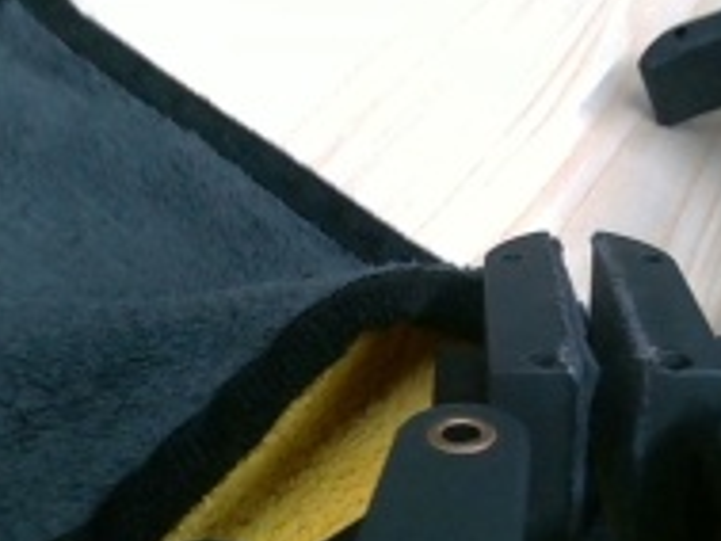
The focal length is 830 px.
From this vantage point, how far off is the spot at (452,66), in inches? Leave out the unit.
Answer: 7.5
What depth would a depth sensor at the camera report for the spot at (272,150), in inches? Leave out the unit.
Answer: 6.1
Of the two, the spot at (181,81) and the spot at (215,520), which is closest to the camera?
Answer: spot at (215,520)
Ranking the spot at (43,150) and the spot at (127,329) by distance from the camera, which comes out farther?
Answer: spot at (43,150)
